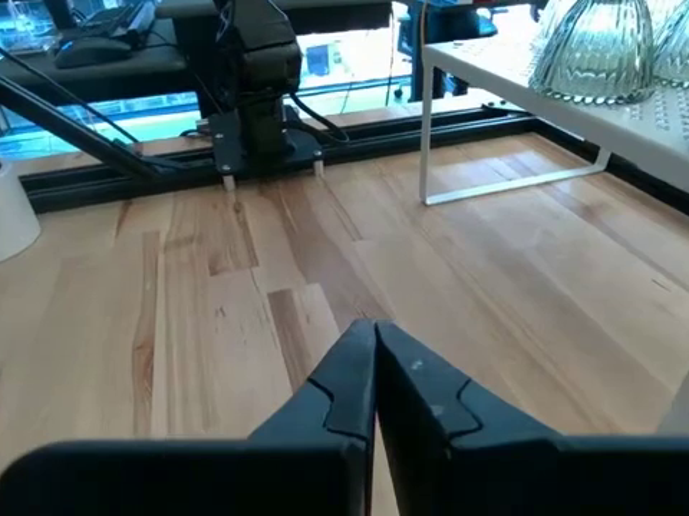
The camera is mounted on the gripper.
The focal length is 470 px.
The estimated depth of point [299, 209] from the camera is 49.1 cm.
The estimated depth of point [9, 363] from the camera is 32.5 cm.
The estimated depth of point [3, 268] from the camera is 42.2 cm.
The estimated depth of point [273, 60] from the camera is 48.6 cm.
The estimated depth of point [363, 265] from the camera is 40.6 cm.
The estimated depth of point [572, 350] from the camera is 31.8 cm.
